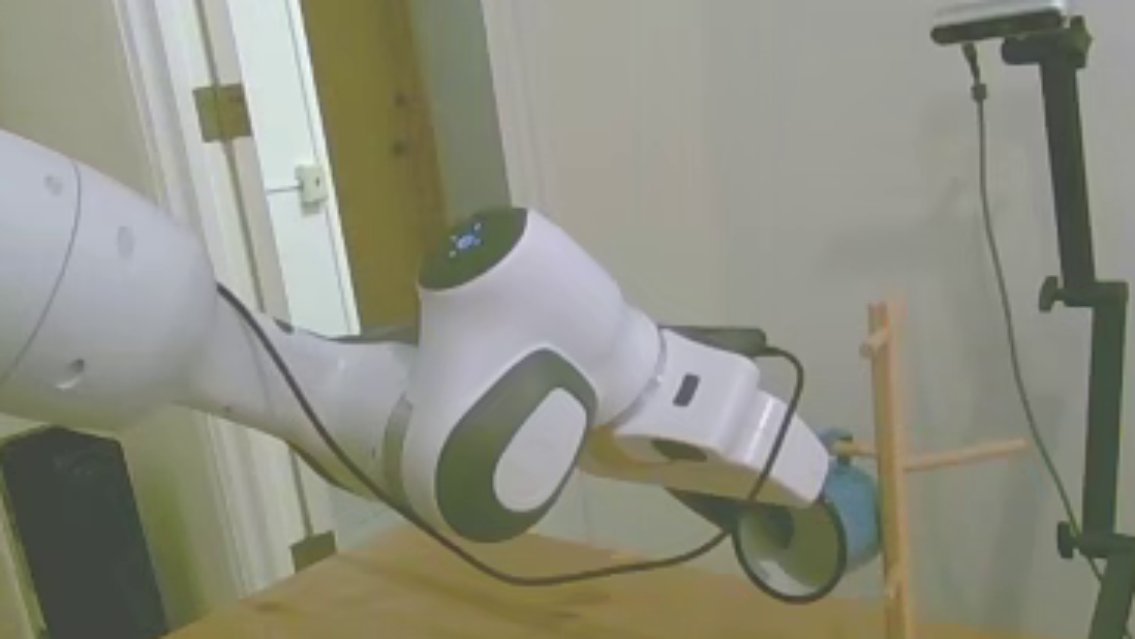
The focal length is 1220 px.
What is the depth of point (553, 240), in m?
0.654
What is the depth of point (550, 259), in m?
0.647
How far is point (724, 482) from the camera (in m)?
0.768
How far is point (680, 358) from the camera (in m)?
0.724
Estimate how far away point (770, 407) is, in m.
0.717
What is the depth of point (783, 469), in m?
0.715
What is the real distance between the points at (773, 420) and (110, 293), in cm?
38.1
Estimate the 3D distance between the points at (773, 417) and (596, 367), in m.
0.113
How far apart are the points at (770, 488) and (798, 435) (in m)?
0.040
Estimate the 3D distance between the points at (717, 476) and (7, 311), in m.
0.433
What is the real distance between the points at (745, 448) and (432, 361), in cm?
19.1
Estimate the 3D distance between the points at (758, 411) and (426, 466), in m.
0.203
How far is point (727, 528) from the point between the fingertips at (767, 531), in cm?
3.0
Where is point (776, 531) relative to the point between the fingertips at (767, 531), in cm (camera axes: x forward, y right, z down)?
-4.2, 0.1, -0.5
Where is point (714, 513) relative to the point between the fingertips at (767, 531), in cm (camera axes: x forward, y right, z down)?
-1.5, -3.9, -1.5
